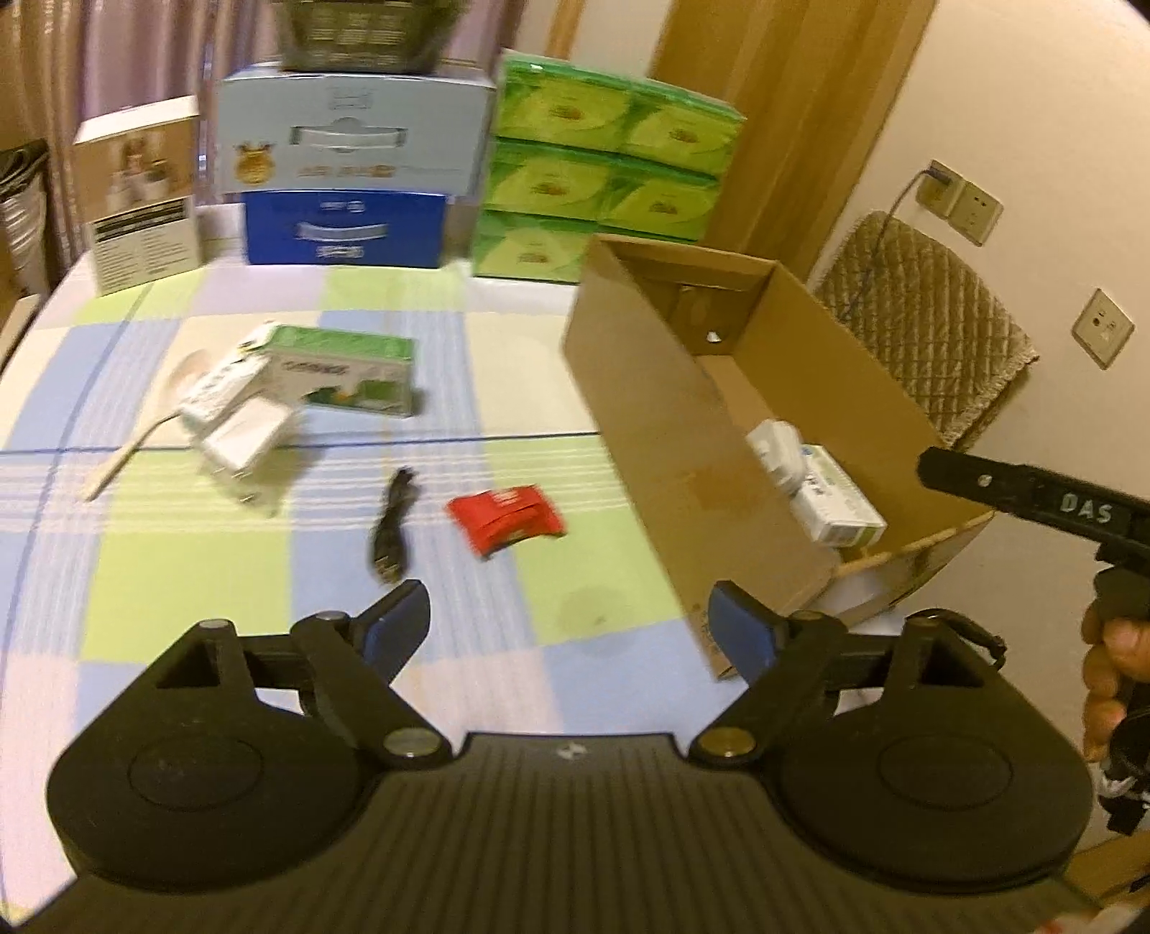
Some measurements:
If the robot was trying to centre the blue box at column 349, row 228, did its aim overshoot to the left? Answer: No.
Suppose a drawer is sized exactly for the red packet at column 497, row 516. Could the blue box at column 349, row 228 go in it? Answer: No.
